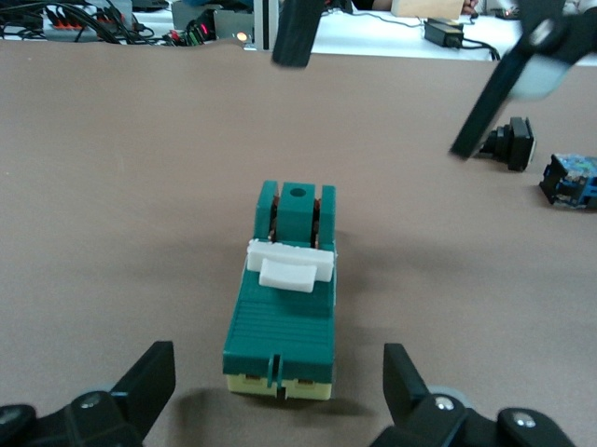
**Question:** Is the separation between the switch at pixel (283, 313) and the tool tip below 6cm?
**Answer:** Yes.

